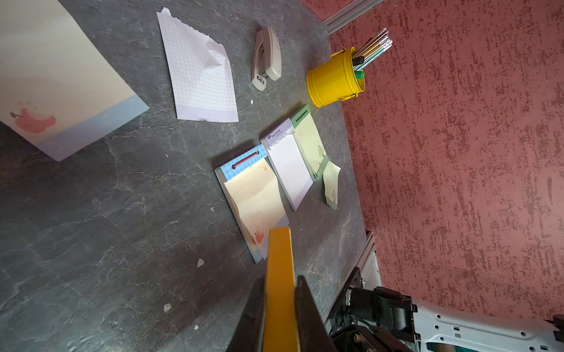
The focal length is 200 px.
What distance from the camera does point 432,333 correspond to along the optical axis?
0.379m

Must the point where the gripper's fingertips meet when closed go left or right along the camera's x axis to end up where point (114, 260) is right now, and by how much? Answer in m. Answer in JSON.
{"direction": "left", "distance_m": 0.145}

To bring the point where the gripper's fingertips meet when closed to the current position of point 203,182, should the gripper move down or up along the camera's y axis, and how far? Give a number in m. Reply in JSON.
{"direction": "up", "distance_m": 0.041}

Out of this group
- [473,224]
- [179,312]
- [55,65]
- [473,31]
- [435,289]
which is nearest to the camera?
[55,65]

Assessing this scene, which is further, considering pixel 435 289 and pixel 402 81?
pixel 435 289

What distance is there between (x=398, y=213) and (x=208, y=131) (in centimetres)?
69.7

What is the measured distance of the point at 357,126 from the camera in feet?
2.392

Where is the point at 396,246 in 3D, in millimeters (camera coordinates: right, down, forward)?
(424, 245, 722)

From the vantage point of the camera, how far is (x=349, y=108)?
737mm

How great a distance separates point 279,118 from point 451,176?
56.7 centimetres

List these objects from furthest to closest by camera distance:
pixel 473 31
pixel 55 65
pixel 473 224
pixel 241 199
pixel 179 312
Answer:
pixel 473 224 → pixel 473 31 → pixel 241 199 → pixel 179 312 → pixel 55 65

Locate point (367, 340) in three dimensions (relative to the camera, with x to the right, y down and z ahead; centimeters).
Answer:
(8.0, 14.2, 18.0)

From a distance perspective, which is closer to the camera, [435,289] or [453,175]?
[453,175]

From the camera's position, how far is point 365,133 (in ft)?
2.356

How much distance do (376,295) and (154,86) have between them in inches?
21.55

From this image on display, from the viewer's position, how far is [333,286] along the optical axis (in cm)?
47.8

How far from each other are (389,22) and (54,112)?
2.653 ft

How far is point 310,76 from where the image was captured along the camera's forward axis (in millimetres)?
502

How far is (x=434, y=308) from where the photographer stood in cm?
39.9

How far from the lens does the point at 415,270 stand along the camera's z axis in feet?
2.290

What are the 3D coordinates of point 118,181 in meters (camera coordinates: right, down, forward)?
(-0.150, 0.006, 0.183)

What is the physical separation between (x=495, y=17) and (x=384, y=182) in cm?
48.1

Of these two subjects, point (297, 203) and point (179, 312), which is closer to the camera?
point (179, 312)

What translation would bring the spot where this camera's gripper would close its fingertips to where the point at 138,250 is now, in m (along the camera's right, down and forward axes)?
(-0.134, 0.017, 0.093)

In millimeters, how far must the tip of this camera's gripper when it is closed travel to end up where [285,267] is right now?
8

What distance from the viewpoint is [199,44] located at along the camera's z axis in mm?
269

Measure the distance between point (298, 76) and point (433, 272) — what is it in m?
0.734
